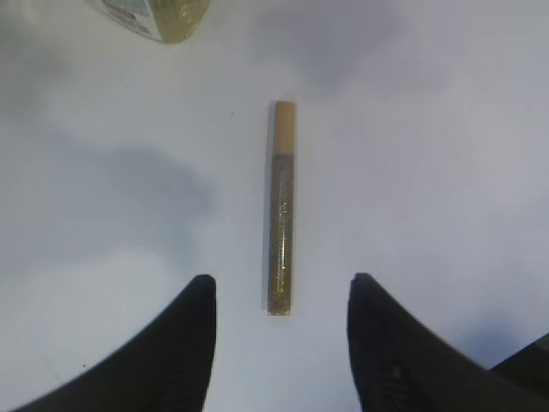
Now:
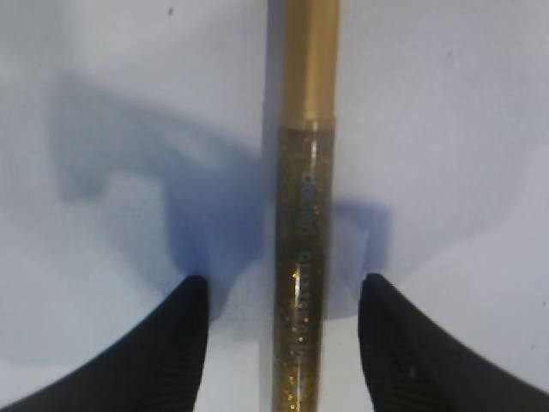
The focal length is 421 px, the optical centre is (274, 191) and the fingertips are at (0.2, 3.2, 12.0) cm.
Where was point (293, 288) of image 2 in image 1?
[278, 217]
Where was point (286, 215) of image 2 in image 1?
[274, 189]
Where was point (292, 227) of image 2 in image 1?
[277, 194]
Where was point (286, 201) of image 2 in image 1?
[275, 183]
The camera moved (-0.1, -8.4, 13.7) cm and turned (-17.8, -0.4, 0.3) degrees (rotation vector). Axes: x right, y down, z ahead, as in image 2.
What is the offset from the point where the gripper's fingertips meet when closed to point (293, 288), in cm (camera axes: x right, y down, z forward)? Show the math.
In image 1: (278, 217)
Lens distortion: small
Without the rotation = (278, 217) rotated by (17.8, 0.4, -0.3) degrees = (281, 84)
Parallax in y = 84 - 288 = -204 px
Pixels from centre = 84 - 191 = -107 px
Depth = (focal length * move down - pixels from centre * move ahead) / parallax = (421 * (-8.4) - (-107) * 13.7) / (-204) = (-3536.4 - (-1465.9)) / (-204) = -2070.5 / (-204) = 10.1 cm
Right of the camera = (x - centre x) * depth / focal length = (293 - 274) * 10.1 / 421 = 0.5 cm
Down from the camera = (y - centre y) * depth / focal length = (288 - 191) * 10.1 / 421 = 2.3 cm
Offset = (right, down, depth) - fingertips = (0.5, 2.3, 10.1) - (0.2, 3.2, 12.0) = (0.3, -0.9, -1.9) cm
Between the fingers? maybe
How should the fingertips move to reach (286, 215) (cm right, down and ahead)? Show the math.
In image 1: (274, 189)
Lens distortion: small
Without the rotation = (274, 189) rotated by (17.8, 0.4, -0.3) degrees = (277, 54)
Parallax in y = 54 - 215 = -161 px
Pixels from centre = 54 - 191 = -137 px
Depth = (focal length * move down - pixels from centre * move ahead) / parallax = (421 * (-8.4) - (-137) * 13.7) / (-161) = (-3536.4 - (-1876.9)) / (-161) = -1659.5 / (-161) = 10.3 cm
Right of the camera = (x - centre x) * depth / focal length = (286 - 274) * 10.3 / 421 = 0.3 cm
Down from the camera = (y - centre y) * depth / focal length = (215 - 191) * 10.3 / 421 = 0.6 cm
Offset = (right, down, depth) - fingertips = (0.3, 0.6, 10.3) - (0.2, 3.2, 12.0) = (0.1, -2.6, -1.7) cm
Between the fingers? no
